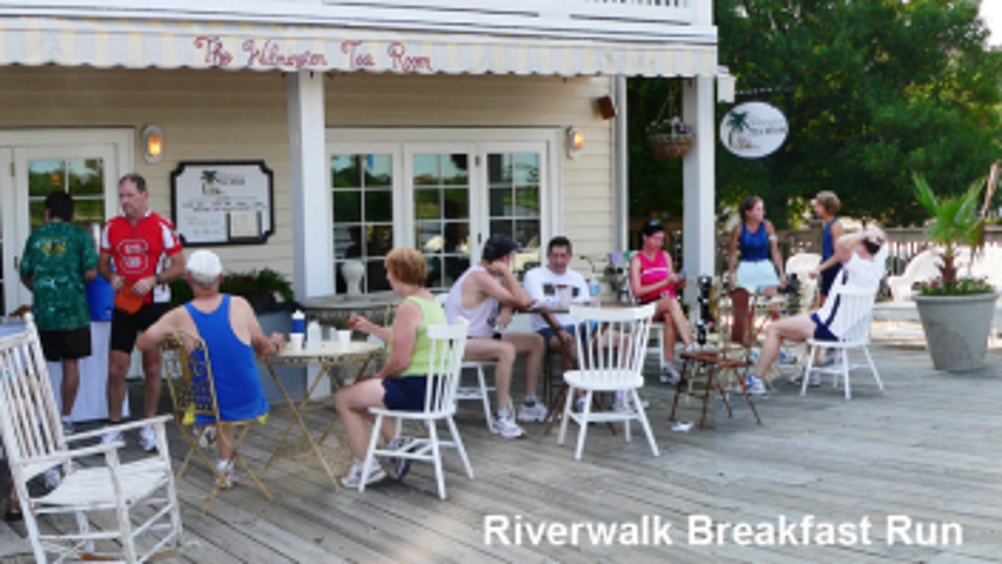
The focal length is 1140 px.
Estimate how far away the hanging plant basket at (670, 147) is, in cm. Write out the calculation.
Edges: (648, 143), (692, 143)
True span ~ 35.1 cm
Span in pixels = 692 - 648 = 44 px
Distance = focal length * true span / span in pixels = 1140 * 35.1 / 44 = 909.4 cm
